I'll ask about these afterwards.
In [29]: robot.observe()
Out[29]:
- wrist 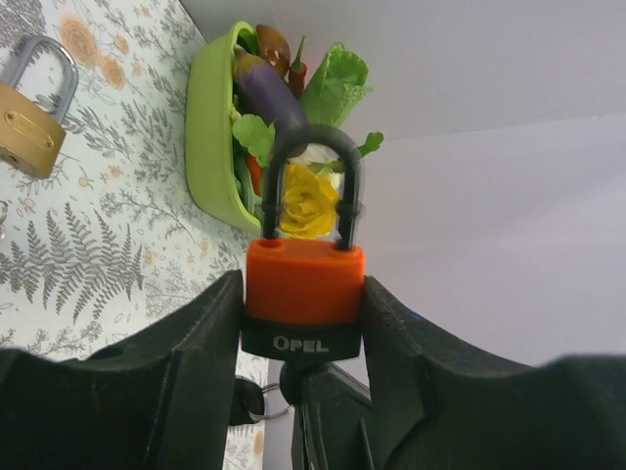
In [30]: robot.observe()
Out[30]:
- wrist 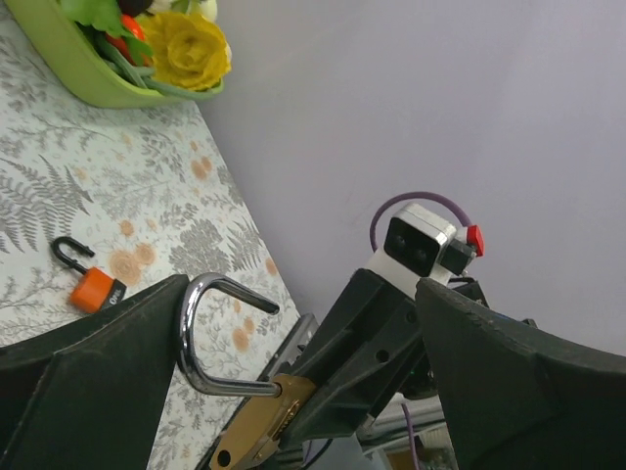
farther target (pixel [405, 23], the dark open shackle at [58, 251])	pixel [405, 23]
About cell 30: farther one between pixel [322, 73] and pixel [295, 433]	pixel [322, 73]
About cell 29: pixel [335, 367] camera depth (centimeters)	15.8
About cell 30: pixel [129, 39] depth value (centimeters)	40.7
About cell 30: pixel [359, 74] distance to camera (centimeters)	71.5
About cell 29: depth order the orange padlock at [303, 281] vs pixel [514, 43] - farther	pixel [514, 43]
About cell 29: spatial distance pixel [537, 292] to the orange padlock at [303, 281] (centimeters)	66.7
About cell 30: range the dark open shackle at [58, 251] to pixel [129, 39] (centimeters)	23.4
